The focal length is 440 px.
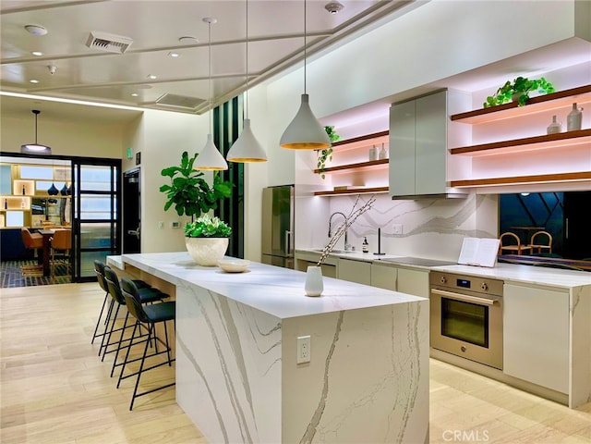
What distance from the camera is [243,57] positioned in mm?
4715

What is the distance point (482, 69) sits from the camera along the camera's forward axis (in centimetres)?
365

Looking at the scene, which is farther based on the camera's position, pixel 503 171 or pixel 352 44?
pixel 352 44

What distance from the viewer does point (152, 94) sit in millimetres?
6191

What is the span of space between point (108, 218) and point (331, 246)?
7308 millimetres

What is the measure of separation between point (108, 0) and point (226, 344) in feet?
9.09

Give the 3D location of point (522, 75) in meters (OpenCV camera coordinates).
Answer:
(1.97, -1.27, 3.79)

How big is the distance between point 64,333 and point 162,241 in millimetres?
2705

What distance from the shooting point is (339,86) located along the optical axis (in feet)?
17.3

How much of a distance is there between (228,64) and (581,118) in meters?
3.49

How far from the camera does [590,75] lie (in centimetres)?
346

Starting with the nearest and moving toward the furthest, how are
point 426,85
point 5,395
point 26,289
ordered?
point 5,395 < point 426,85 < point 26,289

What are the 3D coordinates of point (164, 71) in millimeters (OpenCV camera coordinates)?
(-1538, -1766, 5145)

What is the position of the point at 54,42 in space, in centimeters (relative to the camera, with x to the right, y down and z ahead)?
(-231, -173, 420)

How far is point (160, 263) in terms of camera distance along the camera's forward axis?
4.15 meters

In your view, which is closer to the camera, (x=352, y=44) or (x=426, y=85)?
(x=426, y=85)

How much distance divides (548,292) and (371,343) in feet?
5.67

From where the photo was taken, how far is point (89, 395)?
337cm

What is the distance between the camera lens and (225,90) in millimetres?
5988

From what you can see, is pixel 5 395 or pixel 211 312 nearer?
pixel 211 312

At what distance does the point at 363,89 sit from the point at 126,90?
3.27 m

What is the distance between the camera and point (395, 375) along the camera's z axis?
7.63 ft

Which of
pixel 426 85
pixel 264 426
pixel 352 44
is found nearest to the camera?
pixel 264 426
